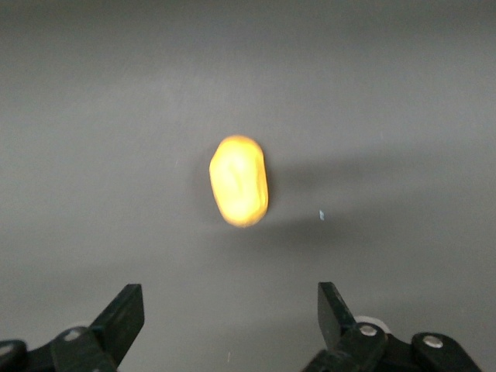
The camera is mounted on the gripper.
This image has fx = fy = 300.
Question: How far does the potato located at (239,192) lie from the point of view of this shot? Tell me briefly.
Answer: 29.7 cm or so.

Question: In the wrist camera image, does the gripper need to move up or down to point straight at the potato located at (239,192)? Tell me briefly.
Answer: Up from the camera's view.

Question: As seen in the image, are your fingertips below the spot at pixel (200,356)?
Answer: No.

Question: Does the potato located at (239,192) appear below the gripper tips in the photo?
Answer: No.

